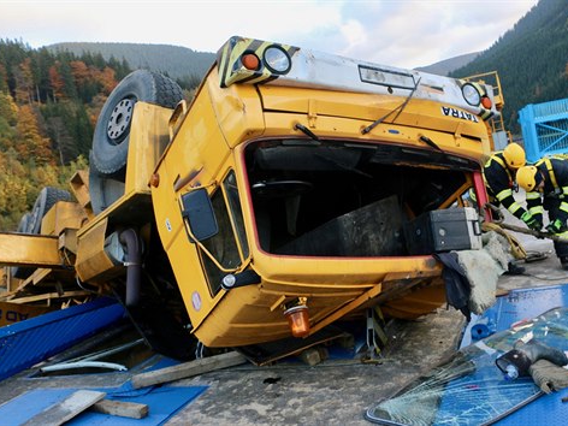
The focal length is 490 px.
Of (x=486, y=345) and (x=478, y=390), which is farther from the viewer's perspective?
(x=486, y=345)

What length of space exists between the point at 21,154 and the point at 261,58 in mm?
54821

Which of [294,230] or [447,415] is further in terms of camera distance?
[294,230]

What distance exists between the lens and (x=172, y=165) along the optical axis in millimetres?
3142

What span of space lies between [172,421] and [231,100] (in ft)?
6.19

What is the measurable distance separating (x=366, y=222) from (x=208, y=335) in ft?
3.92

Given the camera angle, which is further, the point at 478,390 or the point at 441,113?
the point at 441,113

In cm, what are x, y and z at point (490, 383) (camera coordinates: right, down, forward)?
(109, 90, 261)

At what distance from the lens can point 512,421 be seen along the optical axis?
220 cm

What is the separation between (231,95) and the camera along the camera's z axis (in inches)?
100

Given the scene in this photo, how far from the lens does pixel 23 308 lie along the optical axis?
5461 mm

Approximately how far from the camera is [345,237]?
120 inches

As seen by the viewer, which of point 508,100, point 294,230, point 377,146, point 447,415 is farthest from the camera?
point 508,100

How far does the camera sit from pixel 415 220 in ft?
10.2

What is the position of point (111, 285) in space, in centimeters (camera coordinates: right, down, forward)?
(-156, 66, 438)

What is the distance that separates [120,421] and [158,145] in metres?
1.91

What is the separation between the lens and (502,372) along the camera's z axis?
263 cm

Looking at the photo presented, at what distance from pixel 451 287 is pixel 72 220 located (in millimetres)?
3764

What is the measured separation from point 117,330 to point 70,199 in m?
1.93

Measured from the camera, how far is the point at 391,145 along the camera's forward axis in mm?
2889

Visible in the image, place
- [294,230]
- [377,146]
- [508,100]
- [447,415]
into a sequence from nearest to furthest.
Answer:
[447,415] < [377,146] < [294,230] < [508,100]

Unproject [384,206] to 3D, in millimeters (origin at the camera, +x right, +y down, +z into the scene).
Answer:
(655, -44, 3226)

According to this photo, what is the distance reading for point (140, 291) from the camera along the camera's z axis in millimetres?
3834
